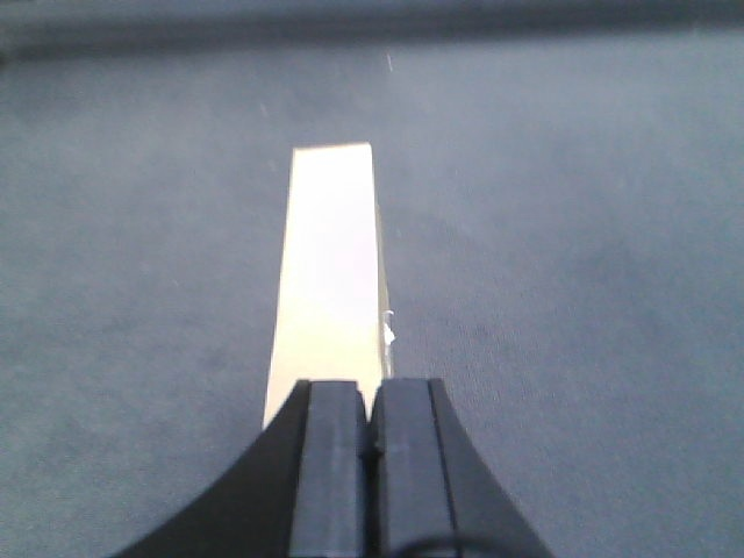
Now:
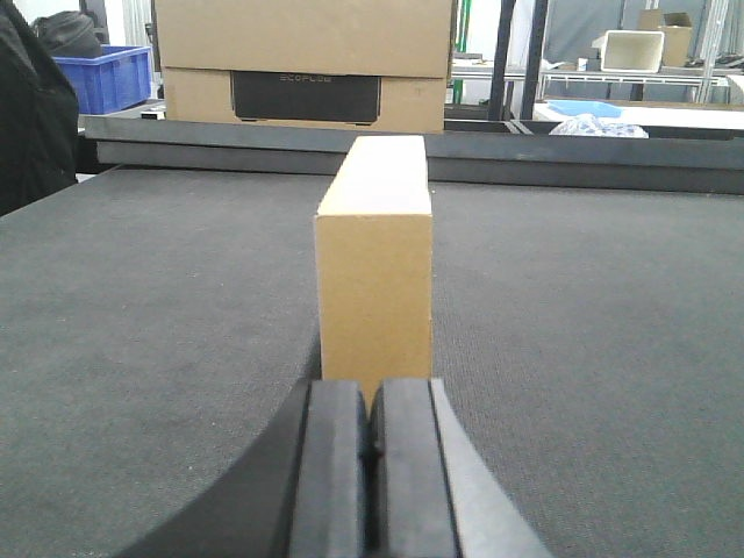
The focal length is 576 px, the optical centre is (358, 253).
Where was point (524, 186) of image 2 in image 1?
[493, 40]
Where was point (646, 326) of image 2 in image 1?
[613, 291]
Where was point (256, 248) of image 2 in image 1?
[203, 208]
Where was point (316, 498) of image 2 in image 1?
on the gripper
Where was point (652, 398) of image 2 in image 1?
[612, 408]
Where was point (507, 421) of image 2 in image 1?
hidden
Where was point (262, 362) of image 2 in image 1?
[234, 407]
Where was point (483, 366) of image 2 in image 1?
[451, 382]
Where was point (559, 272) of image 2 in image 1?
[528, 208]
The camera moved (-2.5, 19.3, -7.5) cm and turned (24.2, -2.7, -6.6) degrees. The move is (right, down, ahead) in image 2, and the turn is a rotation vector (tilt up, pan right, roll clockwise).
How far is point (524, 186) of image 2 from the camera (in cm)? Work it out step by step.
Match in image 1: (493, 40)
Lens distortion: small
Without the rotation = (493, 40) rotated by (-24.2, 2.7, 6.6) degrees = (523, 308)
Shift in y = 308 − 186 = 122 px
Pixels from centre = 308 − 253 = 55 px
Depth = (focal length × move down − pixels from centre × move ahead) / shift = (576 × 19.3 − 55 × (-7.5)) / 122 = (11116.8 − (-412.5)) / 122 = 11529.3 / 122 = 94.5 cm
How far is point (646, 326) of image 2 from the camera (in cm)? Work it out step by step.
Match in image 1: (613, 291)
Lens distortion: small
Without the rotation = (613, 291) rotated by (-24.2, 2.7, 6.6) degrees = (664, 601)
Shift in y = 601 − 326 = 275 px
Pixels from centre = 601 − 253 = 348 px
Depth = (focal length × move down − pixels from centre × move ahead) / shift = (576 × 19.3 − 348 × (-7.5)) / 275 = (11116.8 − (-2610)) / 275 = 13726.8 / 275 = 49.9 cm
